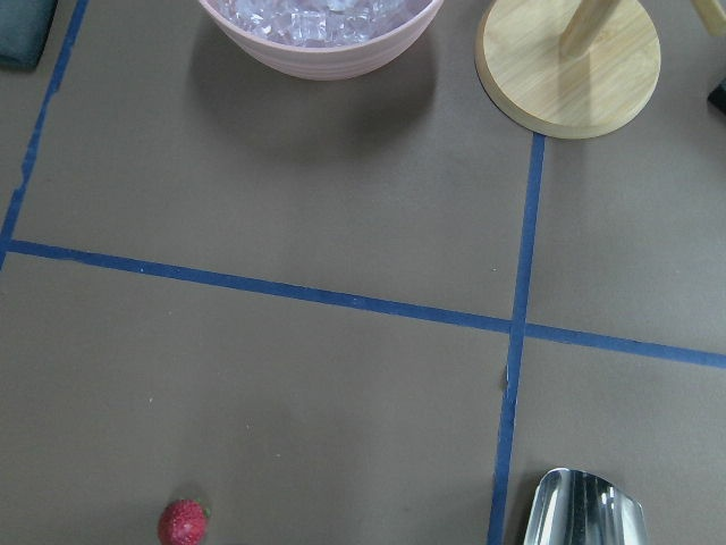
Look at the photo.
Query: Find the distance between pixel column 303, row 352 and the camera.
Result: 39 centimeters
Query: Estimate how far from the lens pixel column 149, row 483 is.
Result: 37 centimeters
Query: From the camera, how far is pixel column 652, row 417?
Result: 38 centimeters
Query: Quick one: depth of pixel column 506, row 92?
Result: 42 centimeters
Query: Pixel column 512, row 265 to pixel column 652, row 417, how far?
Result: 15 centimeters
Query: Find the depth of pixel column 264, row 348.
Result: 39 centimeters
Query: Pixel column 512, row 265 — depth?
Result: 40 centimeters
